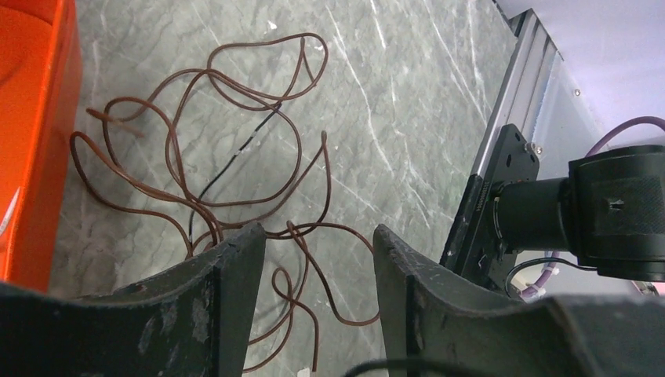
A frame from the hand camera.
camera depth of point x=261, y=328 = 18.9cm
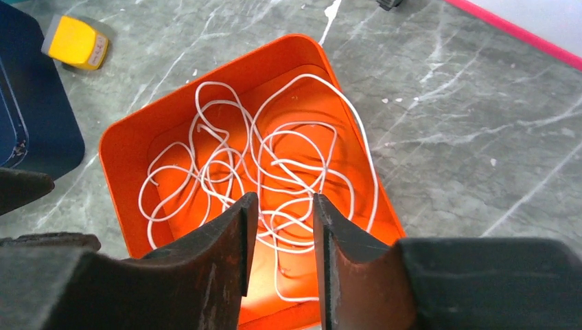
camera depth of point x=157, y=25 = 28.8cm
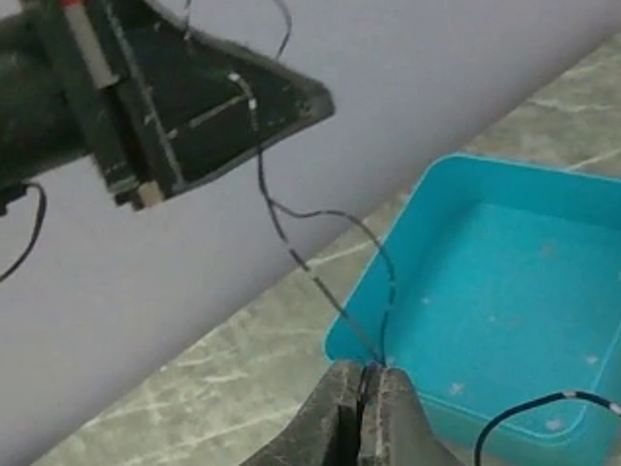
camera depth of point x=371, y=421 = 10.8cm
